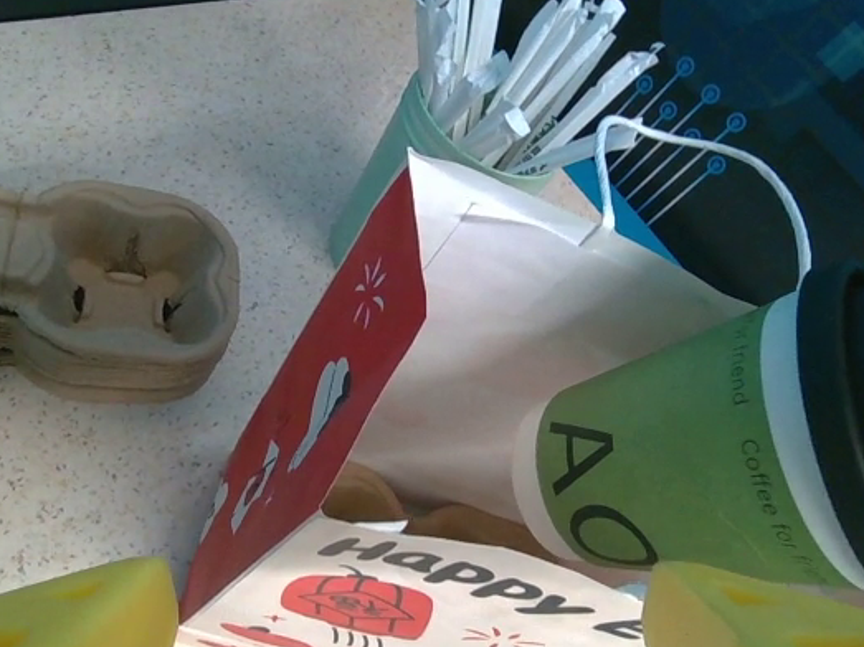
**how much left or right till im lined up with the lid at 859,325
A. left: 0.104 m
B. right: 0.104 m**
B

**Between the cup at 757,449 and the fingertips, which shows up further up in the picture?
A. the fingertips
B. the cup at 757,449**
B

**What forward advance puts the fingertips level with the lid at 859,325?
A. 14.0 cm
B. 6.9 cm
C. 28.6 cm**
B

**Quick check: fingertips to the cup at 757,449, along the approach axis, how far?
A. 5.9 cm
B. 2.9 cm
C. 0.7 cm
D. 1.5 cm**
A

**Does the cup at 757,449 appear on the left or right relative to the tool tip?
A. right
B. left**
A

